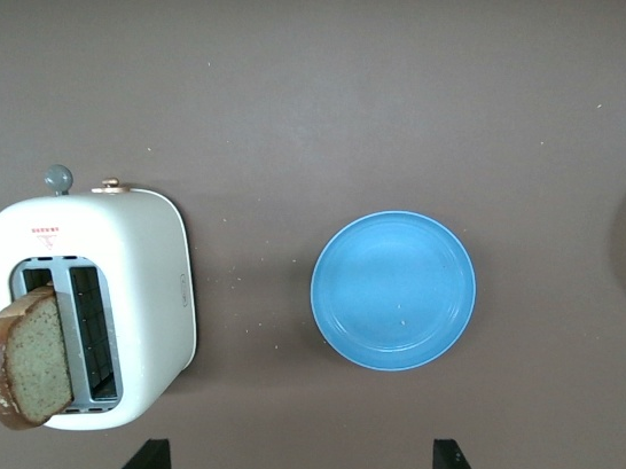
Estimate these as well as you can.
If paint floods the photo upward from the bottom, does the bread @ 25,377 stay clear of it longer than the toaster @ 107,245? no
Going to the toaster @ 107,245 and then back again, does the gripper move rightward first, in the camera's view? no
